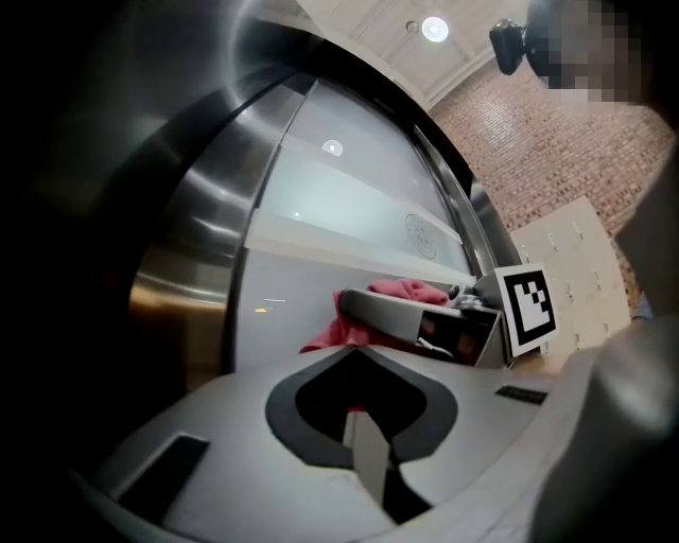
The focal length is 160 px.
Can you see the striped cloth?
no
Give a pixel on the cloth, and its distance along the optical axis in metres. Not visible? Then just say 'n/a'.
(398, 290), 0.148 m
